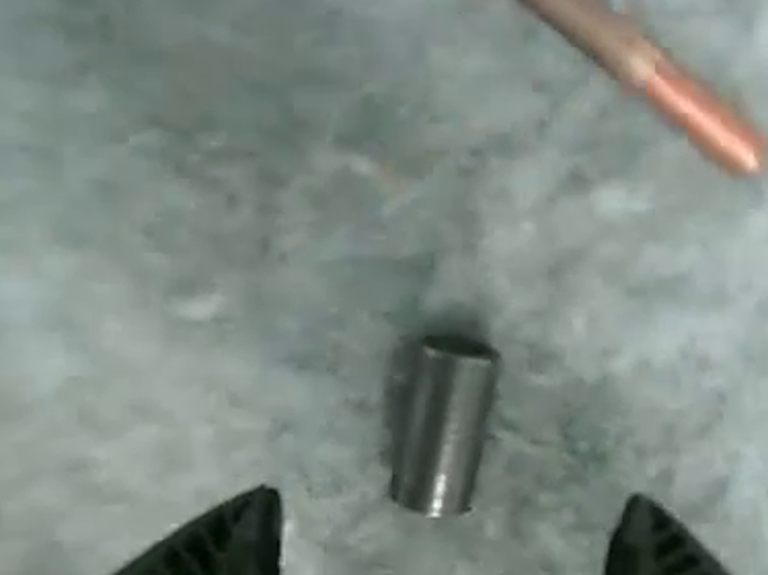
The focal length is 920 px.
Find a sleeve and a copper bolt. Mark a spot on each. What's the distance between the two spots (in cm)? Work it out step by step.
Sleeve: pixel (444, 424), depth ~ 17.6 cm
Copper bolt: pixel (594, 33), depth ~ 17.0 cm
Difference across the image ~ 7.7 cm
Depth difference = 17.6 - 17.0 = 0.6 cm
Straight-line distance = sqrt(difference across the image**2 + depth difference**2) = sqrt(7.7**2 + 0.6**2) = 7.7 cm
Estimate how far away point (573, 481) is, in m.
0.183
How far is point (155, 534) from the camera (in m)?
0.204
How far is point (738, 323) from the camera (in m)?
0.172
